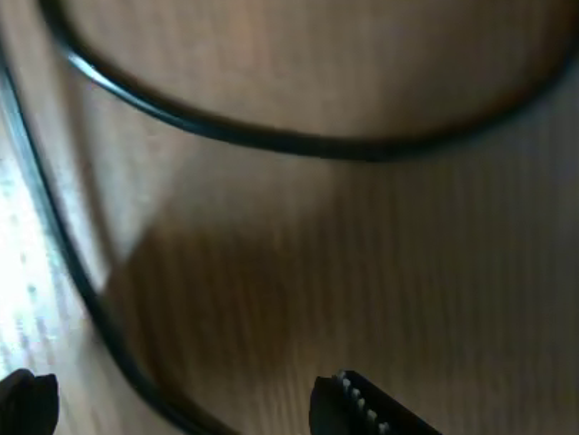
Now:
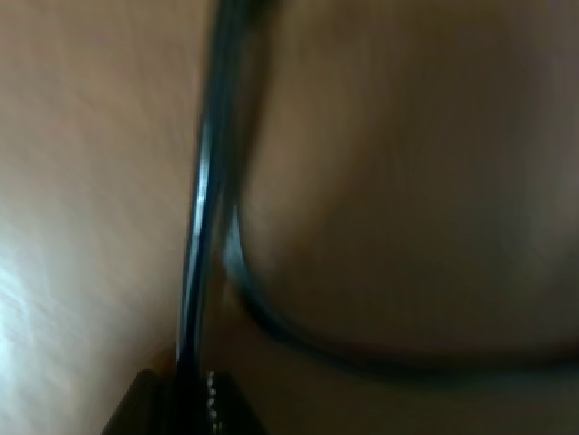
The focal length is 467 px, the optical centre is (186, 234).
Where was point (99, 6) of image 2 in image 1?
out of view
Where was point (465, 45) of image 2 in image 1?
out of view
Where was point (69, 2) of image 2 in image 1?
out of view
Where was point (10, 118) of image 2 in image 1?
out of view
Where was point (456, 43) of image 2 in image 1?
out of view
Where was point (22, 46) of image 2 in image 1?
out of view
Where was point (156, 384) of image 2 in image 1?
on the gripper
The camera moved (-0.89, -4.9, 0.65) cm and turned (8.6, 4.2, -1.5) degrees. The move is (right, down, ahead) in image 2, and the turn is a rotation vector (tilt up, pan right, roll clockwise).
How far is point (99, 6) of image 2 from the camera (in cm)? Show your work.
Match in image 1: out of view, so can't triangulate
Depth by eye ≈ 9.2 cm
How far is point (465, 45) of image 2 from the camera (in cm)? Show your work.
Match in image 1: out of view, so can't triangulate
Depth by eye ≈ 10.0 cm
